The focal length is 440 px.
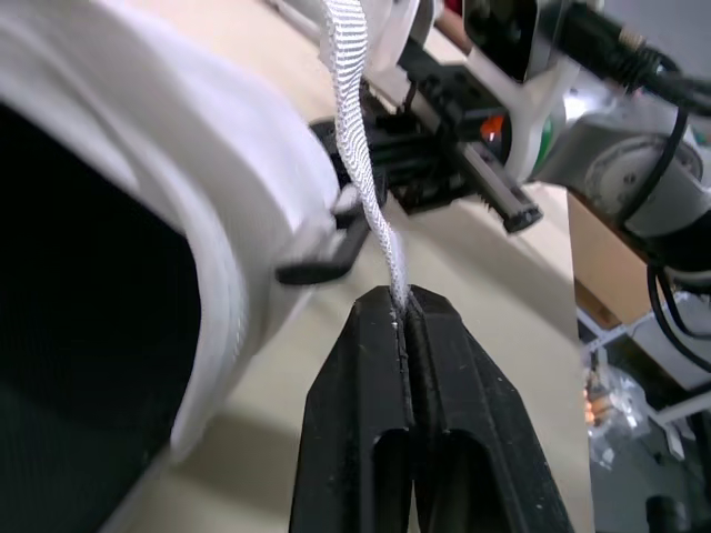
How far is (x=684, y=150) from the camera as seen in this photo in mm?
213

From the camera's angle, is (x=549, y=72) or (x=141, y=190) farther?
(x=549, y=72)

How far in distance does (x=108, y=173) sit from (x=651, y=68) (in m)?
0.149

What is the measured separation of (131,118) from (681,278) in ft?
1.012

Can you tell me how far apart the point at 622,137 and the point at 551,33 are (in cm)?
9.3

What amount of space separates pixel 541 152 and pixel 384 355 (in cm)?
17.4

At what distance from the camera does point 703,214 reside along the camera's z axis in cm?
22.7

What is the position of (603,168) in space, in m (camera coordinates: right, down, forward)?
(0.130, -0.052, 0.225)

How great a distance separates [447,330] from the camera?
0.075m

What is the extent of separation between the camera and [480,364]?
0.070m

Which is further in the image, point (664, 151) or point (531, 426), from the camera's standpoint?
point (664, 151)

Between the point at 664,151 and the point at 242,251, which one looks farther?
the point at 664,151

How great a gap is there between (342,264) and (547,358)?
19.5cm

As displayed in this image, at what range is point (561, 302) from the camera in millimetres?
290

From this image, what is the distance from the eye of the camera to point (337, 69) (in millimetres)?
80

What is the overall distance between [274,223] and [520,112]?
0.138 m

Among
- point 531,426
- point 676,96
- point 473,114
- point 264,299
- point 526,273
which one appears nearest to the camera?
point 531,426

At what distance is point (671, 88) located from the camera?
128 millimetres

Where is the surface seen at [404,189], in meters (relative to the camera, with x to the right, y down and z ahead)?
(0.021, -0.033, 0.185)

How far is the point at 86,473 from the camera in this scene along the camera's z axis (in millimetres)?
92

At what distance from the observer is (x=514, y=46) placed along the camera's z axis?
15.8cm

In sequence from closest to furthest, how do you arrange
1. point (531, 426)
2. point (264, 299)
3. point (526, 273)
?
point (531, 426) → point (264, 299) → point (526, 273)

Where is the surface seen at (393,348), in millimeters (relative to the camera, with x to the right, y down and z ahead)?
(6, 13, 71)
